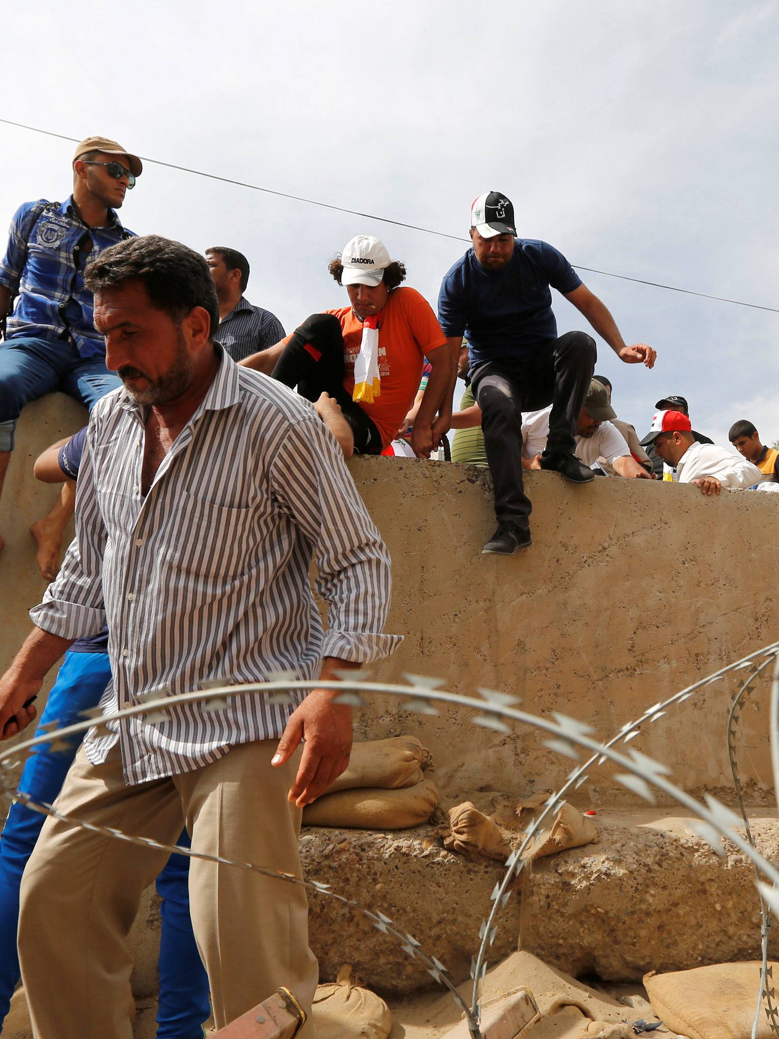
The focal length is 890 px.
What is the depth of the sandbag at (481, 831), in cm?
340.2
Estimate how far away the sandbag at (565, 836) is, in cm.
349.8
